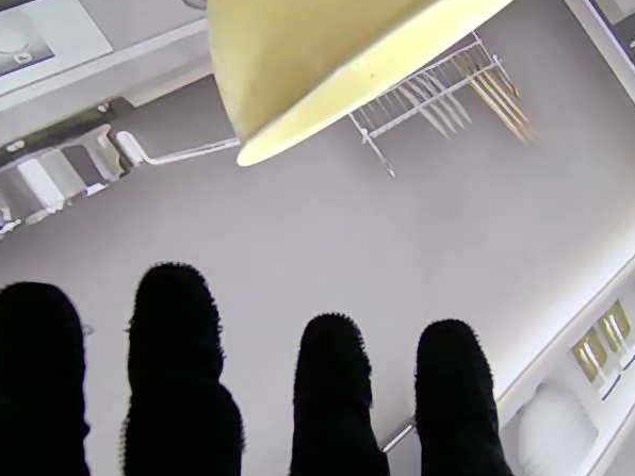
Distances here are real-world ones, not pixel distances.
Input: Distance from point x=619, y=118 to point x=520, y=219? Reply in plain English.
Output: The estimated distance from point x=619, y=118 to point x=520, y=219 is 24 cm.
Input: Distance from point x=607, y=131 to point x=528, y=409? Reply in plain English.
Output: The estimated distance from point x=607, y=131 to point x=528, y=409 is 35 cm.
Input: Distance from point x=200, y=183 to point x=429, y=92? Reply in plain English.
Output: The estimated distance from point x=200, y=183 to point x=429, y=92 is 25 cm.
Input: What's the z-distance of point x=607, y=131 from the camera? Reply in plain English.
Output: The camera's distance to point x=607, y=131 comes out to 70 cm.
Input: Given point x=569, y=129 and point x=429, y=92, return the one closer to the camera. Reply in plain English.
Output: Between point x=569, y=129 and point x=429, y=92, the one closer to the camera is point x=429, y=92.
